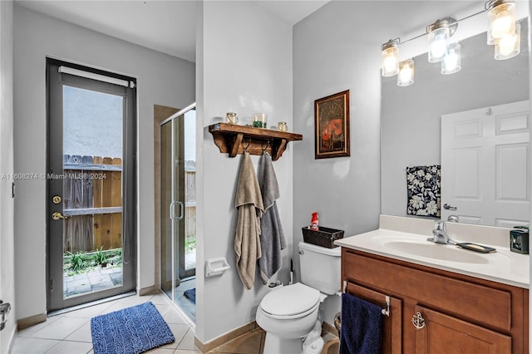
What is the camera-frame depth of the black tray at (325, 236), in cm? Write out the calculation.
Edge pixels: (301, 229), (343, 237)
Actual span across the view ≈ 32.0 cm
Span in pixels = √((343 - 301)² + (237 - 229)²) = 43 px
Focal length ≈ 260 px
Depth = focal length × actual span / span in pixels = 260 × 32.0 / 43 = 193.5 cm
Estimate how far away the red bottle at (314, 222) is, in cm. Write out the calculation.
Edge pixels: (314, 212), (314, 230)
Actual span across the view ≈ 14.5 cm
Span in pixels = 230 - 212 = 18 px
Depth = focal length × actual span / span in pixels = 260 × 14.5 / 18 = 209.4 cm
